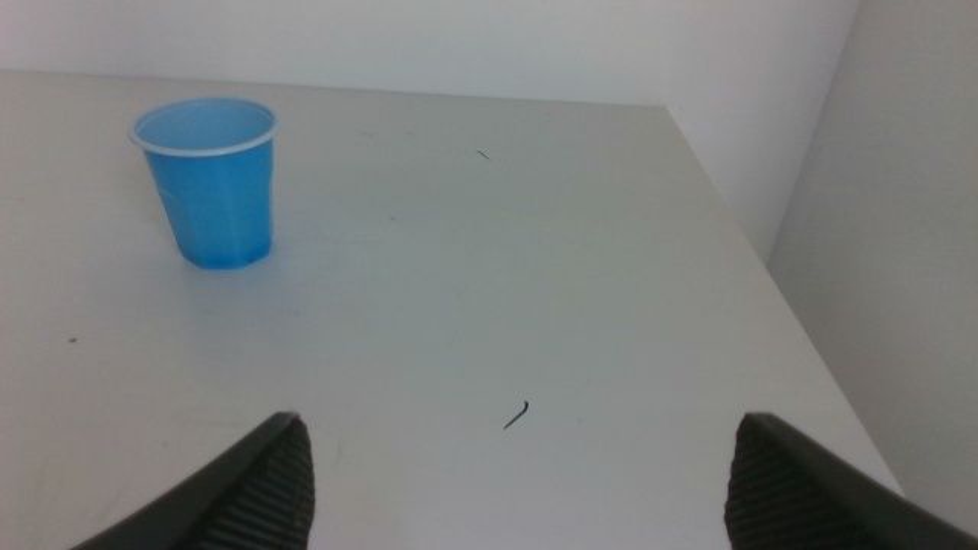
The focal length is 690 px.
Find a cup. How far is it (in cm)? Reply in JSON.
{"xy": [205, 136], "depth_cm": 37.6}
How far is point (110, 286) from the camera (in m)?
0.36
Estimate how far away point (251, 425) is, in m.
0.29
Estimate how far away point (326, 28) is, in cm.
58.2
